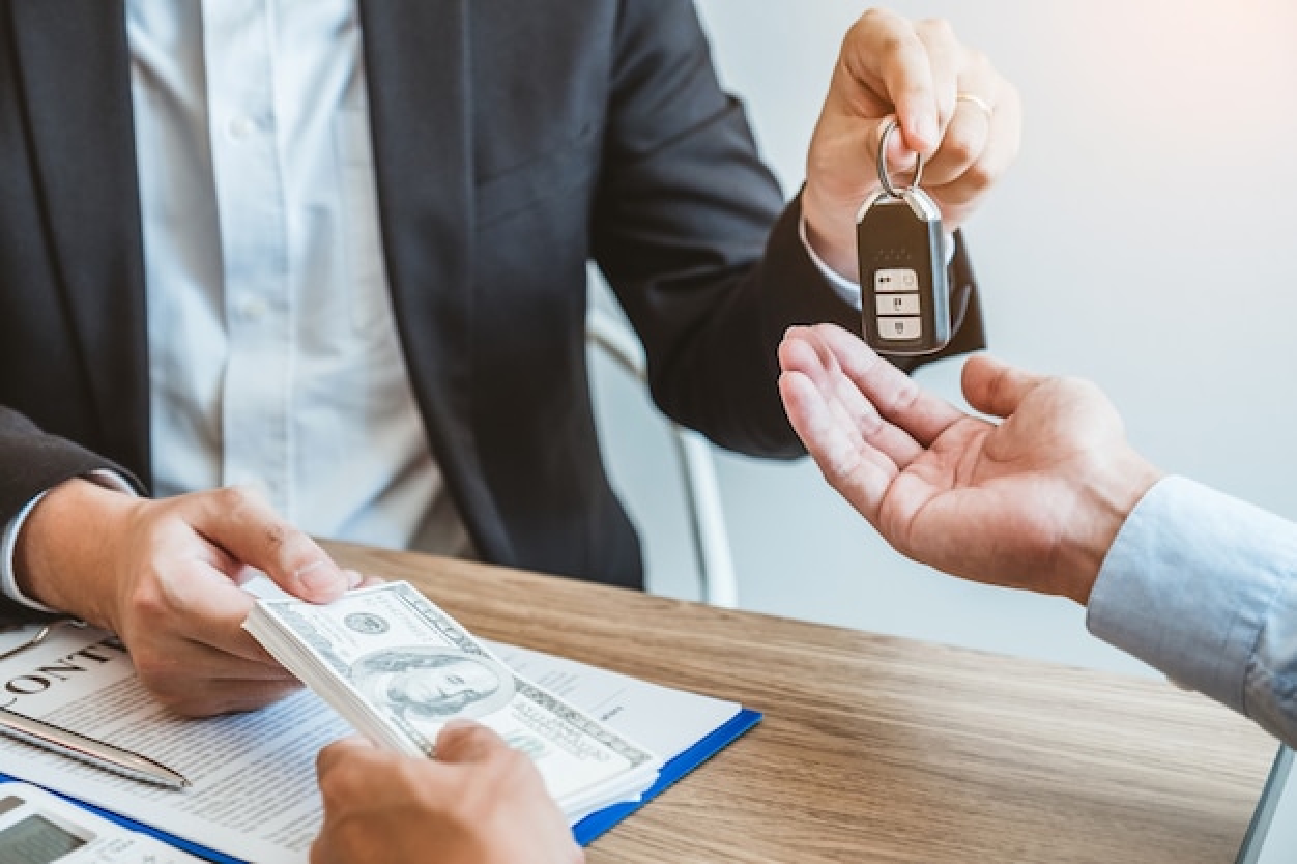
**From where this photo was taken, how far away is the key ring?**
Close to 91.1 centimeters.

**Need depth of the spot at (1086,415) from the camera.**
Estimated at 90.0 centimeters.

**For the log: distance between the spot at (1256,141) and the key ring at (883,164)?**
The distance is about 32.9 centimeters.

